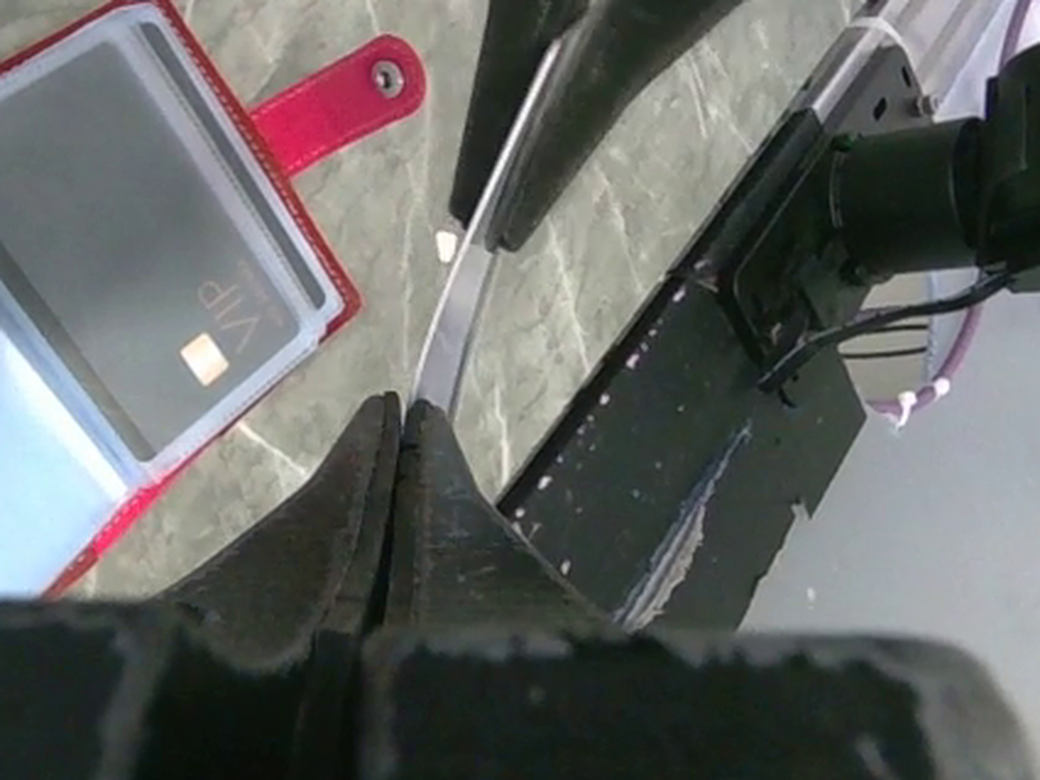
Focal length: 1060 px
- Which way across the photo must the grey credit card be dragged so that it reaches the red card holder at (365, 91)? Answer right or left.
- right
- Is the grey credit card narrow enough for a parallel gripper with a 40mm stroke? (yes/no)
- no
